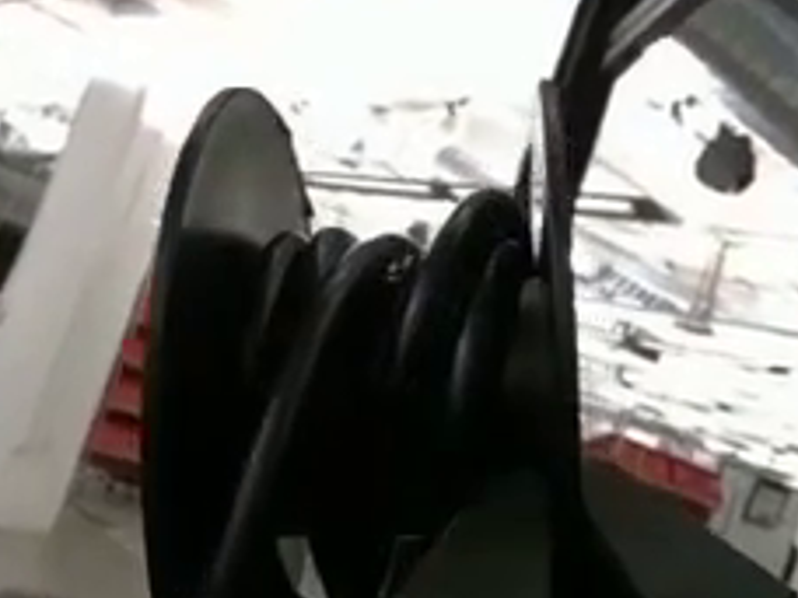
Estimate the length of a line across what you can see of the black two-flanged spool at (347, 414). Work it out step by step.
Real size ≈ 3.9 cm
Edge pixels: (144, 403), (511, 424)
Size in the image = √((511 - 144)² + (424 - 403)²) = 368 px
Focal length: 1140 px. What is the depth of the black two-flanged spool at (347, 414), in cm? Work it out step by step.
Depth = focal length · real size / size in the image = 1140 · 3.9 / 368 = 12.1 cm
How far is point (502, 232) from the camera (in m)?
0.124
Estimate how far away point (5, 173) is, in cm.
552.7
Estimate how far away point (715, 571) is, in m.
0.077
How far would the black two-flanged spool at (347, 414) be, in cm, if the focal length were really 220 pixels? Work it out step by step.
Depth = focal length · real size / size in the image = 220 · 3.9 / 368 = 2.3 cm
